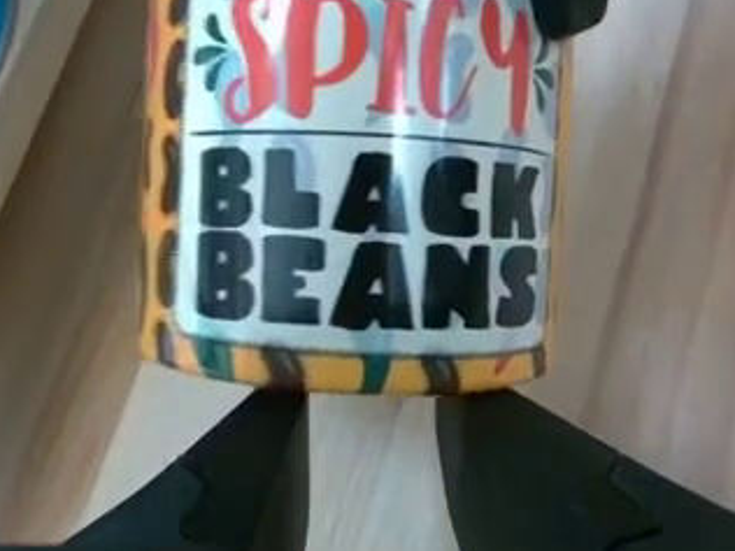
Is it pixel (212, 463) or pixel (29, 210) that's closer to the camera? Pixel (212, 463)
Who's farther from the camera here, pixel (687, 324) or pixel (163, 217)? Pixel (687, 324)
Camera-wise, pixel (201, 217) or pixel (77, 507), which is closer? Pixel (201, 217)
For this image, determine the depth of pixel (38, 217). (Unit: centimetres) 20.7 centimetres
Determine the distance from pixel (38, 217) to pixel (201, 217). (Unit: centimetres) 13.9 centimetres
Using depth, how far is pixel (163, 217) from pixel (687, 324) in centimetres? 8.8 centimetres
